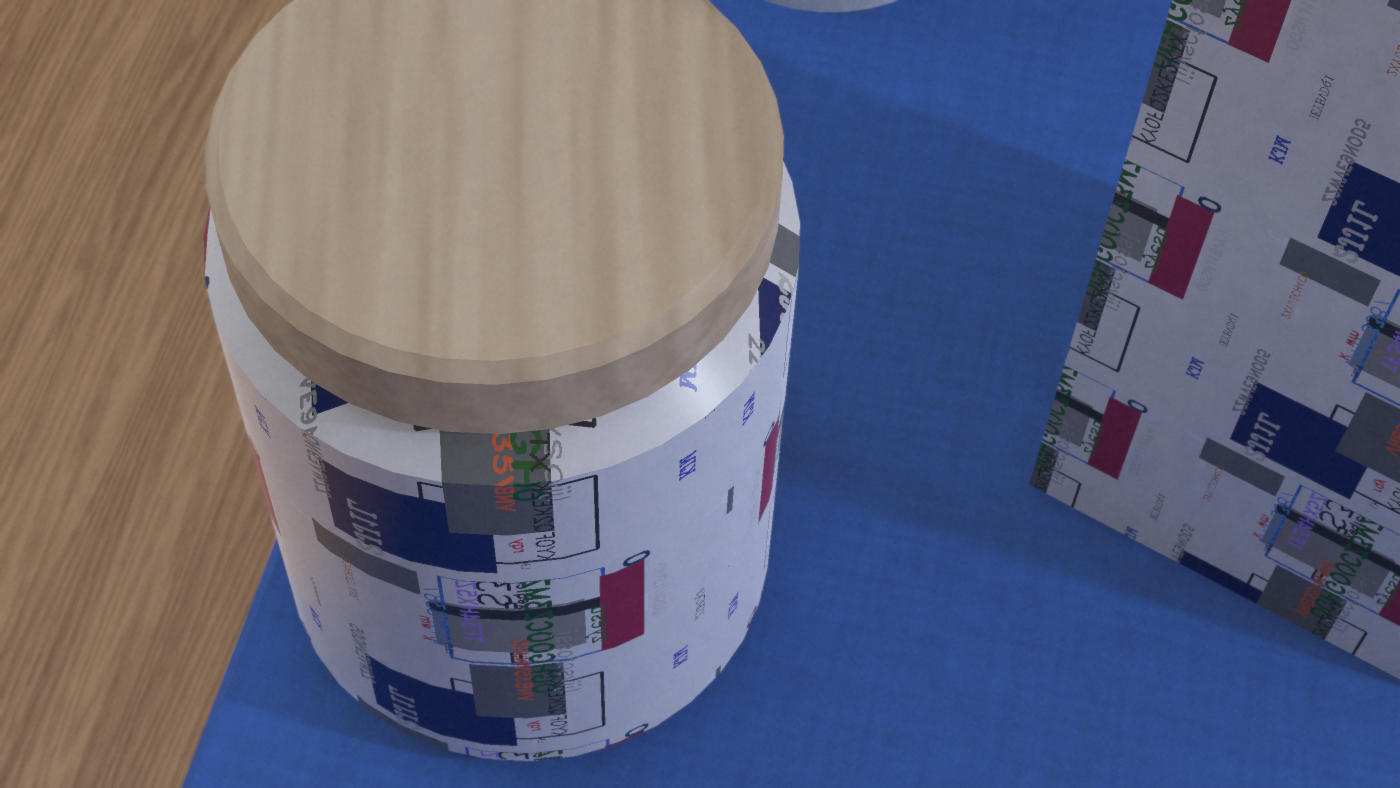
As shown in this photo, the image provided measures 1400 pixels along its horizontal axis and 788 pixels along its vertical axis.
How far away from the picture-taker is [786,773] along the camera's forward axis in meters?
0.348

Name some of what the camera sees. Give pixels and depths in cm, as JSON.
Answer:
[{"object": "jar", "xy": [509, 350], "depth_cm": 25.7}]

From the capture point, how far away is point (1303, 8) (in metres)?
0.264

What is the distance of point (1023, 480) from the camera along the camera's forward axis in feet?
1.240

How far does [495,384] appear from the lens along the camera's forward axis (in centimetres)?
25.7

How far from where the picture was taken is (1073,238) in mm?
406

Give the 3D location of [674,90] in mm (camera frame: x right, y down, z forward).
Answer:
(-3, -38, 279)

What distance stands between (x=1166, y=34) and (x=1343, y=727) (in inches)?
5.18

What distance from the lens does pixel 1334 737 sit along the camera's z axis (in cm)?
35.3

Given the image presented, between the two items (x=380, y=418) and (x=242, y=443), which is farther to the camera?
(x=242, y=443)

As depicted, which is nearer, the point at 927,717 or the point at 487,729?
the point at 487,729

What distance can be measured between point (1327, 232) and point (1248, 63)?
2.9 cm

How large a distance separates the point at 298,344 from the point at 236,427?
3.247ft

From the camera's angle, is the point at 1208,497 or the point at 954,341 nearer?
the point at 1208,497

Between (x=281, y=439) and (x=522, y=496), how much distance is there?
34 mm

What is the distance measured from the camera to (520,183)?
0.886ft

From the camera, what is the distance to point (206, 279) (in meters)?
0.285

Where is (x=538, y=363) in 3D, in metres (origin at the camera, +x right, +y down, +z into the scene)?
(-0.019, -0.004, 0.257)
